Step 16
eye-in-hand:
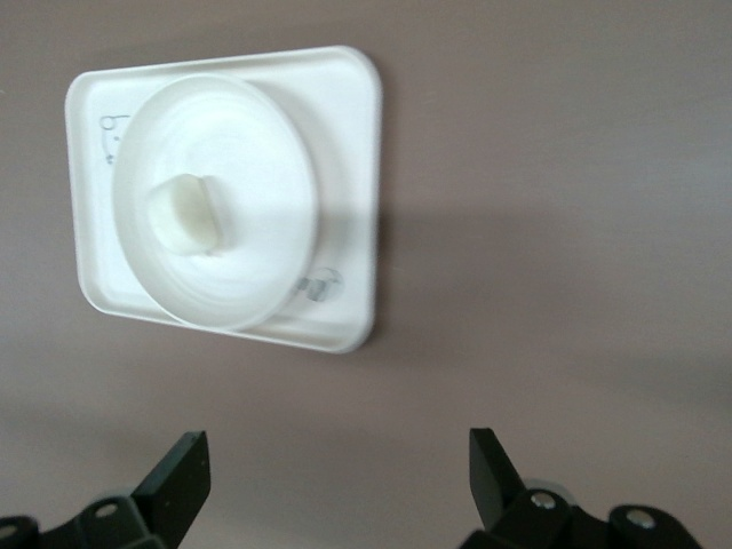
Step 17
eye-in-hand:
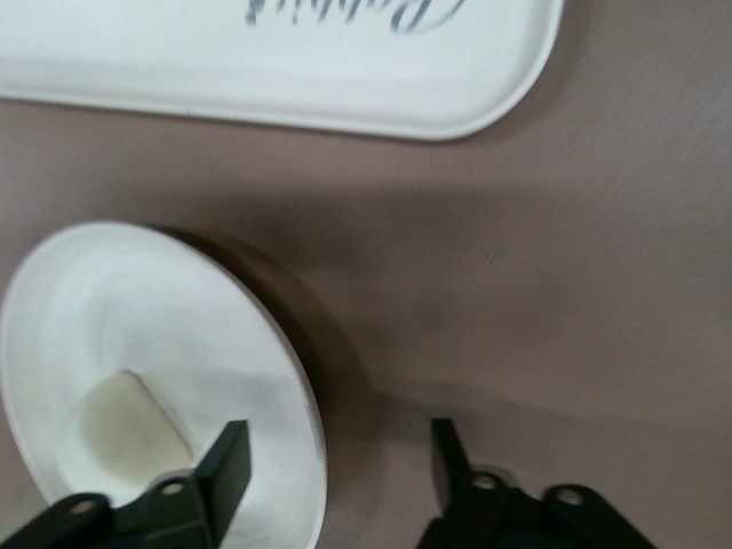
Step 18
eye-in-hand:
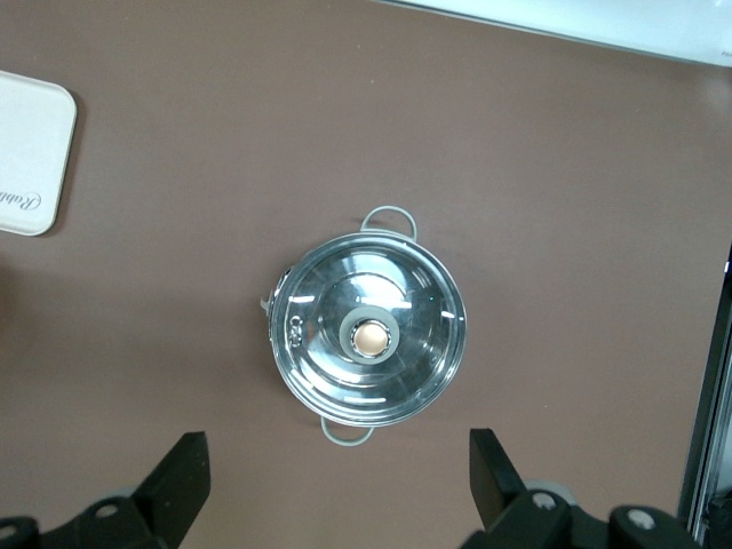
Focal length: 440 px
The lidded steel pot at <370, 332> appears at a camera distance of 19.5 in.
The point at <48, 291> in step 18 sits 25.6 in from the camera.
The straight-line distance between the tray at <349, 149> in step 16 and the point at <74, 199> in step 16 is 11.5 in.
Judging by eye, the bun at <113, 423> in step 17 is 8.1 in from the camera.
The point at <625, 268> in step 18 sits 27.3 in from the camera.
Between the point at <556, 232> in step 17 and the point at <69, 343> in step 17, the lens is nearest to the point at <556, 232> in step 17.
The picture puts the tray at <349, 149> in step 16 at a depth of 12.6 in.
